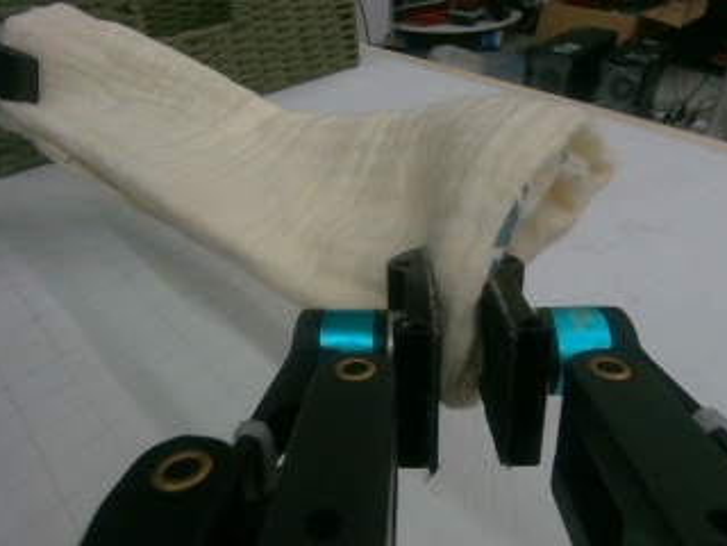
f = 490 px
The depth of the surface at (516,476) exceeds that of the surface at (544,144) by 8.5 cm.
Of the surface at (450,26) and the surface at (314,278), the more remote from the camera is the surface at (450,26).
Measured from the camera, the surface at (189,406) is 22.4 cm away.
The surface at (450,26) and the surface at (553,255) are 274.9 cm apart.
